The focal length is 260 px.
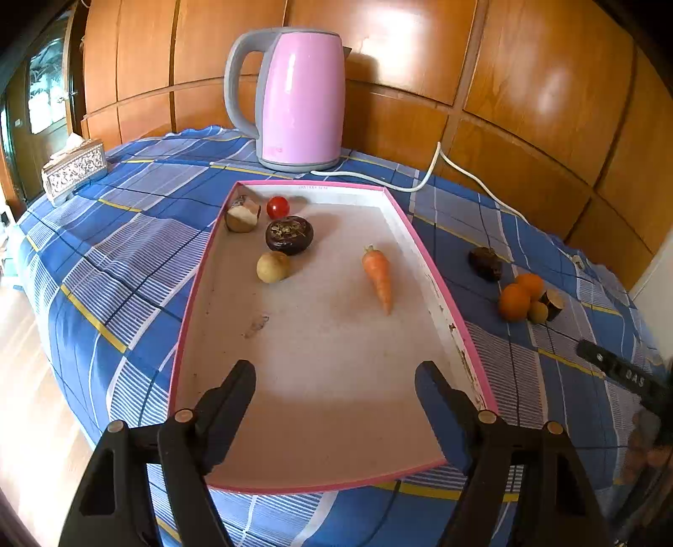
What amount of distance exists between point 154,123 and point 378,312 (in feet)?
2.97

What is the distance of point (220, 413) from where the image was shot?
0.07 metres

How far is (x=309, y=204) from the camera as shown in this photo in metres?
0.30

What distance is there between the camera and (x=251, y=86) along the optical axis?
0.44m

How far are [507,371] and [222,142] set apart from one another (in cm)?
63.5

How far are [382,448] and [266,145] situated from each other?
0.40m

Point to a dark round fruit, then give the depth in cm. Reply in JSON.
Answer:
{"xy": [290, 235], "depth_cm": 21.9}

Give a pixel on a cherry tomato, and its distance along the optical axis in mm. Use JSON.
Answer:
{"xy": [277, 207], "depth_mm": 258}

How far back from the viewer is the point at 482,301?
0.783ft

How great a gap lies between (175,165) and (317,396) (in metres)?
0.48

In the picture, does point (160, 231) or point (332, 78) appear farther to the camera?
point (332, 78)

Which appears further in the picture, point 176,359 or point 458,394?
point 176,359

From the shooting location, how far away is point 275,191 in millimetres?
285

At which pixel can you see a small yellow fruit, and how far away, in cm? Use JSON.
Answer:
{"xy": [273, 266], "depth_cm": 19.1}

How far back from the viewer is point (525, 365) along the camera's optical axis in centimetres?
19.0

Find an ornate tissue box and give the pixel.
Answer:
(73, 170)

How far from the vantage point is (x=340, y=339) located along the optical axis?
0.18 metres

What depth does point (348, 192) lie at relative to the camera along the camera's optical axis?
296 mm

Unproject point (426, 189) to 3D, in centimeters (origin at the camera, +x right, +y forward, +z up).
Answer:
(16.0, 40.1, 17.8)

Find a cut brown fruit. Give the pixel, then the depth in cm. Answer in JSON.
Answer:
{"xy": [242, 214], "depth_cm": 22.9}

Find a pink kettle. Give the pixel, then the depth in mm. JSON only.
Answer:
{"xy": [298, 101], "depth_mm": 287}

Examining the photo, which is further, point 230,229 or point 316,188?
point 316,188

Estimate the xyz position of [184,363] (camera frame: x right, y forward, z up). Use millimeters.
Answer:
(-88, 129, -41)
